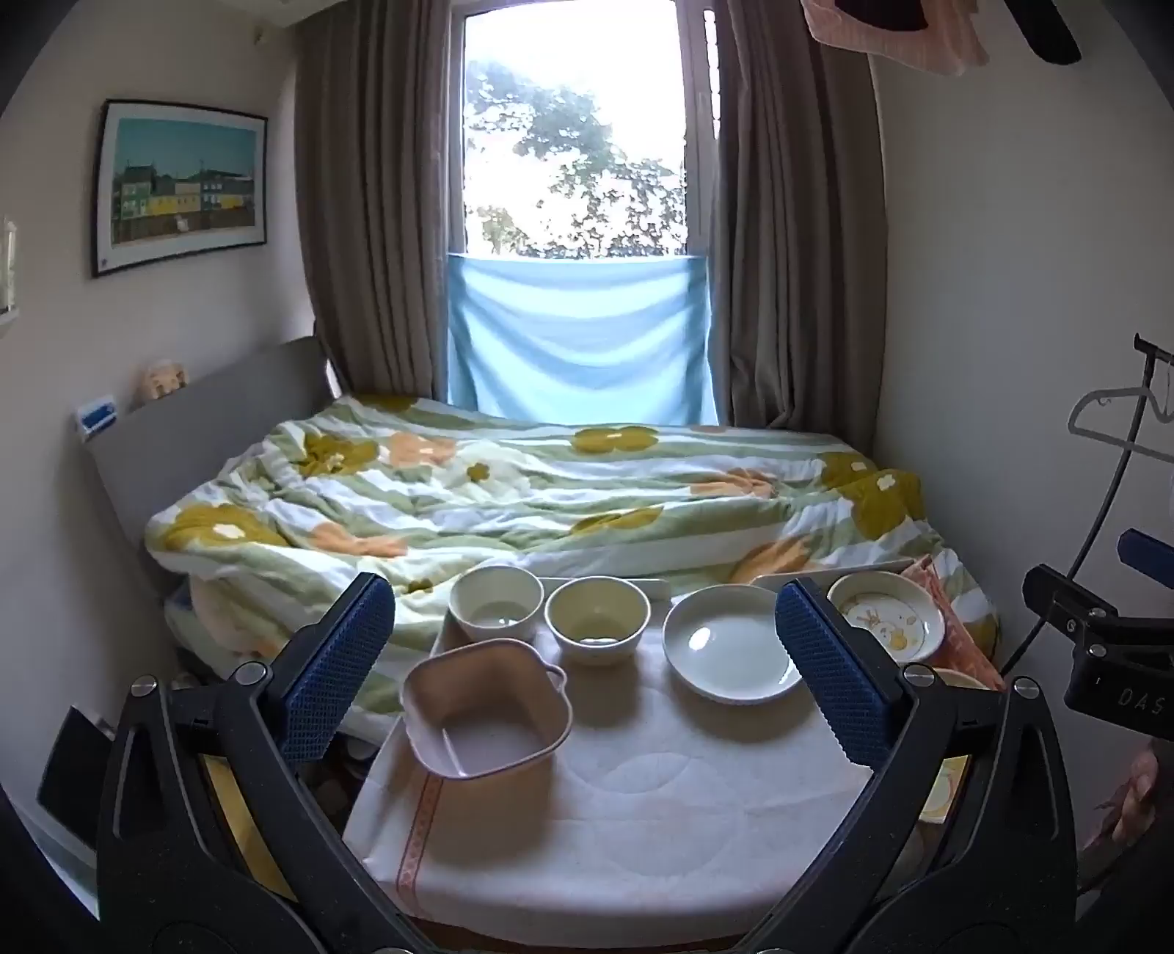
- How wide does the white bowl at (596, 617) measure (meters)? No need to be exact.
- 0.11 meters
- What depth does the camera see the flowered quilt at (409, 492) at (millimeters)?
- 1151 millimeters
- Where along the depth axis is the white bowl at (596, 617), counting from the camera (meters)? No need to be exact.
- 0.52 meters
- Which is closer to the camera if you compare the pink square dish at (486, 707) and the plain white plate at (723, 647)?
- the pink square dish
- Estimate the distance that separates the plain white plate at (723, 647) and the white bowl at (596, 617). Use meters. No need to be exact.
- 0.16 meters
